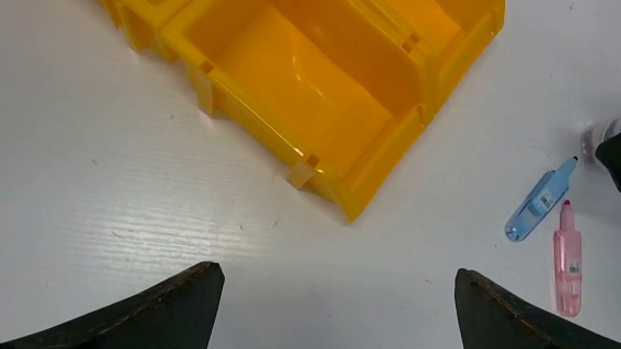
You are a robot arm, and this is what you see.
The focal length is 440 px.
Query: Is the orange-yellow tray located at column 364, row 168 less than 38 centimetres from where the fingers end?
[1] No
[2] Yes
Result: [2] Yes
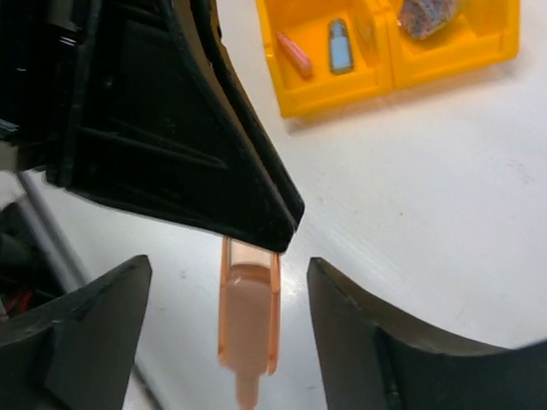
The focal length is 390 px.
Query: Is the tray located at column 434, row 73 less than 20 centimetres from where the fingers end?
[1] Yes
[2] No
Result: [2] No
